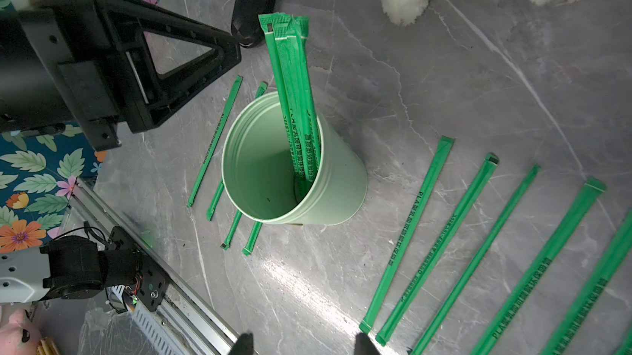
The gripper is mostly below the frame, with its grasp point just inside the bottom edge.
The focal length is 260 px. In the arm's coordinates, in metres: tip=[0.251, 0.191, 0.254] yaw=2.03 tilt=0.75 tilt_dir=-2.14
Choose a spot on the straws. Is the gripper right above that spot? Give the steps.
Straws: pixel (406, 234)
Going straight down, the gripper lands at: (383, 278)
Gap right in the image ≈ 0.028 m
Gap up in the image ≈ 0.048 m
Image right, in the arm's axes = (cos(yaw), sin(yaw)) = (cos(2.03), sin(2.03)) = (-0.443, 0.896)
Image up, in the arm's axes = (-sin(yaw), cos(yaw)) = (-0.896, -0.443)
Move = gap right · image right + gap up · image up = 0.028 · (-0.443, 0.896) + 0.048 · (-0.896, -0.443) = (-0.055, 0.004) m
New position = tip + move = (0.251, 0.191) + (-0.055, 0.004) = (0.196, 0.195) m
Length of the move = √((-0.055)² + 0.004²) = 0.055 m
Lined up (within 0.02 m)? 0.055 ≥ 0.02, so no
